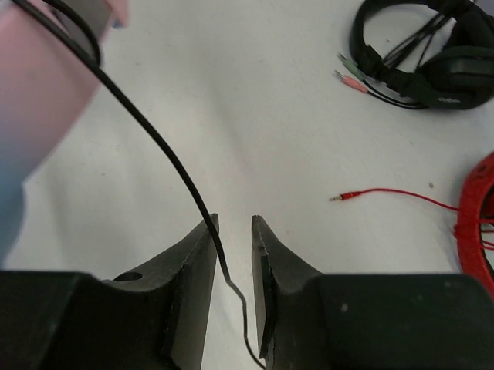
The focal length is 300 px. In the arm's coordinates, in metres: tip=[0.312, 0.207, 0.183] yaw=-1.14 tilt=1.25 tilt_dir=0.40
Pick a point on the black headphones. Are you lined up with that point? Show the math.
Black headphones: at (455, 80)
Going straight down, the gripper lands at: (223, 262)
Error right in the image ≈ 0.239 m
Error up in the image ≈ 0.188 m
Image right, in the arm's axes = (cos(yaw), sin(yaw)) = (cos(-1.14), sin(-1.14)) = (0.418, -0.909)
Image up, in the arm's axes = (-sin(yaw), cos(yaw)) = (0.909, 0.418)
Move = error right × image right + error up × image up = 0.239 × (0.418, -0.909) + 0.188 × (0.909, 0.418) = (0.271, -0.139) m
Target = tip + move = (0.312, 0.207) + (0.271, -0.139) = (0.583, 0.068) m
Distance to move = √(0.271² + (-0.139)²) = 0.305 m
Lined up (within 0.02 m)? 0.305 ≥ 0.02, so no
